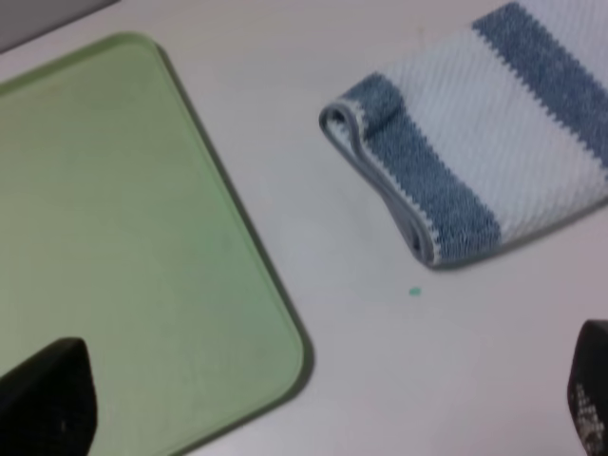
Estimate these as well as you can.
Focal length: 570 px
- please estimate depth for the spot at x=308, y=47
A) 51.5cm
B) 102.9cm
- A
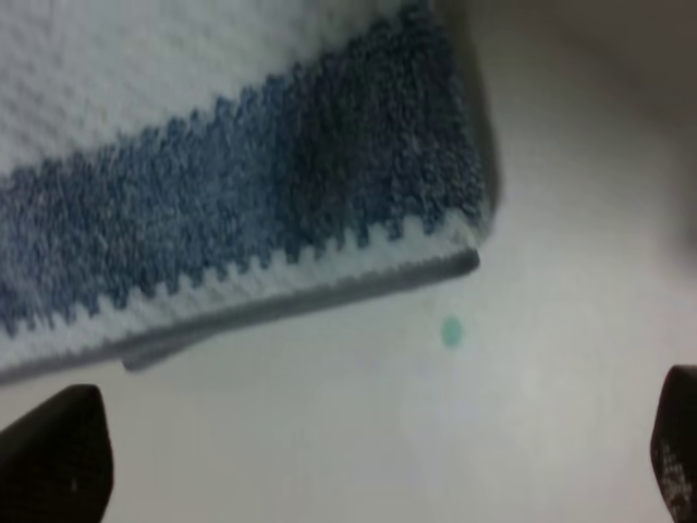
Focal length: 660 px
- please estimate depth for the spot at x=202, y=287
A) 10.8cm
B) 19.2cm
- B
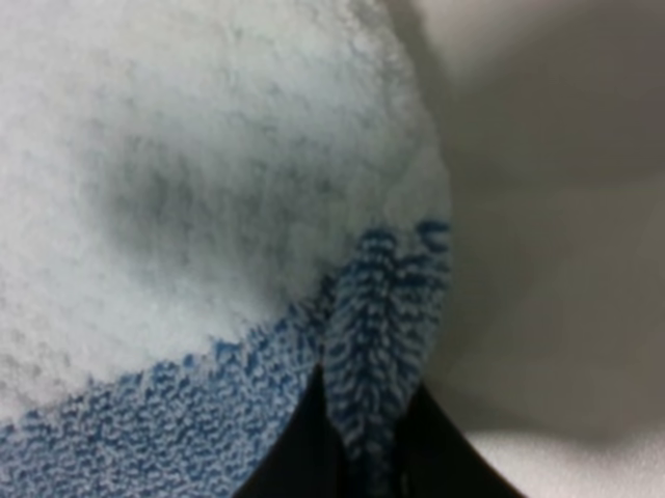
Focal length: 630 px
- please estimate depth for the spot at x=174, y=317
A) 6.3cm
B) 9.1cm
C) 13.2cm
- C
